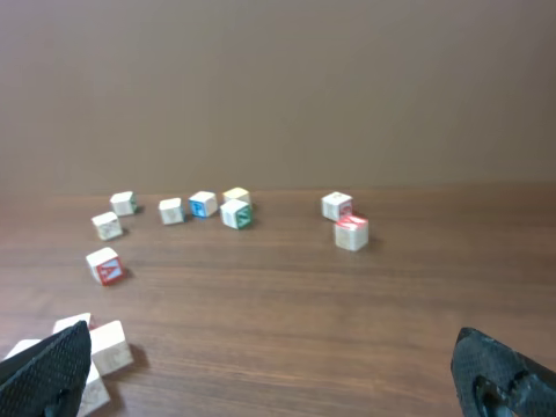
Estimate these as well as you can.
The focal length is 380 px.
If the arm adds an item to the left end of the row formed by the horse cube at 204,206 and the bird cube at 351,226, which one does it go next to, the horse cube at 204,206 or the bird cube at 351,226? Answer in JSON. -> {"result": "the horse cube"}
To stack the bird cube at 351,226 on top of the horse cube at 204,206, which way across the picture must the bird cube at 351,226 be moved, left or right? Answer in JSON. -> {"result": "left"}
